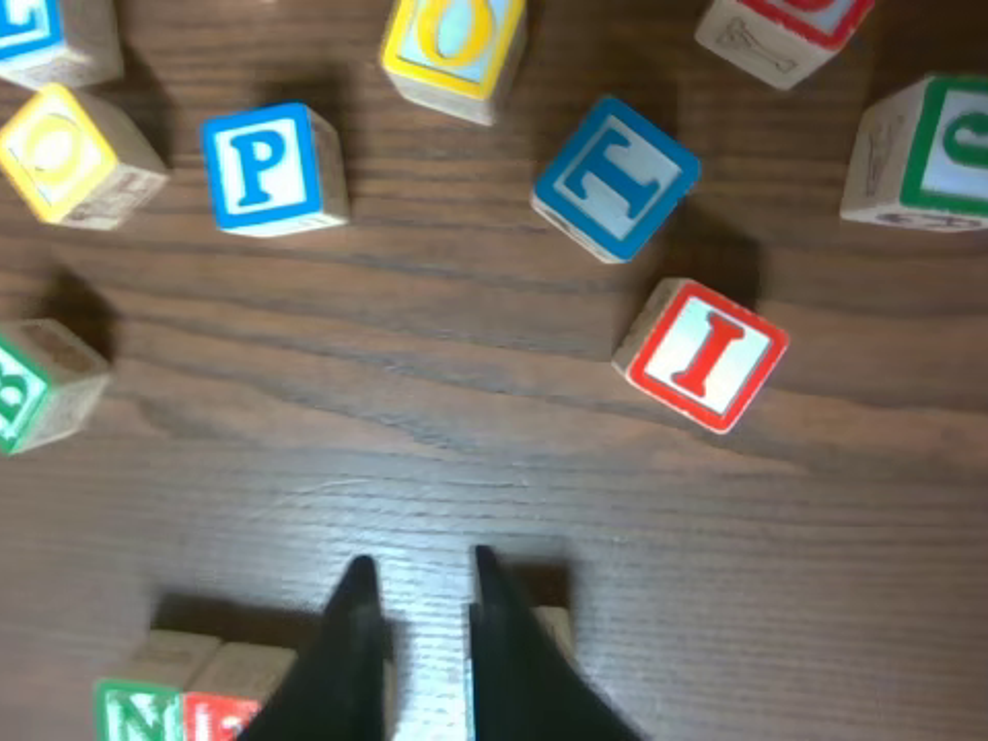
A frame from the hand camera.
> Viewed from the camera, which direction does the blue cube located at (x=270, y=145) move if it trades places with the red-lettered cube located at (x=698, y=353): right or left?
Right
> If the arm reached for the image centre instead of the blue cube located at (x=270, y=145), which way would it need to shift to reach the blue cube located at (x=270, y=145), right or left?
Left
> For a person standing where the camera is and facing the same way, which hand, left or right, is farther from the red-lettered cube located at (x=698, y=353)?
Left
